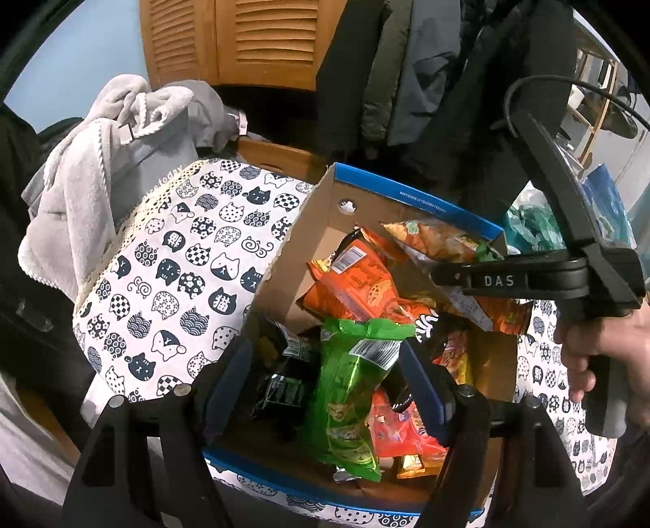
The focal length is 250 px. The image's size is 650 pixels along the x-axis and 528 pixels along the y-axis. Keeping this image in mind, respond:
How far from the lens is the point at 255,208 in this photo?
372 mm

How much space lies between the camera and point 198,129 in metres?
0.529

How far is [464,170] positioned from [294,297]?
51.8cm

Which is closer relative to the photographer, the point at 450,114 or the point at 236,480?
the point at 236,480

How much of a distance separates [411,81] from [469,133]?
7.42 inches

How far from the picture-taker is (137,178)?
0.988 ft

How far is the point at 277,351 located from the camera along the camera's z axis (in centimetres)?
16.4

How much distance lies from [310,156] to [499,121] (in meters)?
0.547

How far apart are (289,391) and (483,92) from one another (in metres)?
0.638

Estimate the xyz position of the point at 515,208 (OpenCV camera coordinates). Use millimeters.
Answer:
(475, -162, 465)

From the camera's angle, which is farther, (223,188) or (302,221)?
(223,188)

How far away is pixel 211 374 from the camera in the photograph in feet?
0.264

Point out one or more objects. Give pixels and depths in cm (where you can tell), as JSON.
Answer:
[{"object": "grey robe", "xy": [102, 163]}, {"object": "open cardboard box", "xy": [406, 195], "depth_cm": 26.8}, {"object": "green bag", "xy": [349, 390], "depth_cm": 15.1}, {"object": "cat-print cloth", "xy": [183, 264], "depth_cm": 31.5}]

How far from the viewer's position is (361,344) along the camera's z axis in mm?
167

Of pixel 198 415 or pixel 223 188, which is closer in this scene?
pixel 198 415

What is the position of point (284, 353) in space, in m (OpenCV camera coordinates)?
(-0.026, 0.053, 0.158)

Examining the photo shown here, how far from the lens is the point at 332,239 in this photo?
13.86 inches

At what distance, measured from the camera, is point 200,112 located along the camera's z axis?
19.66 inches
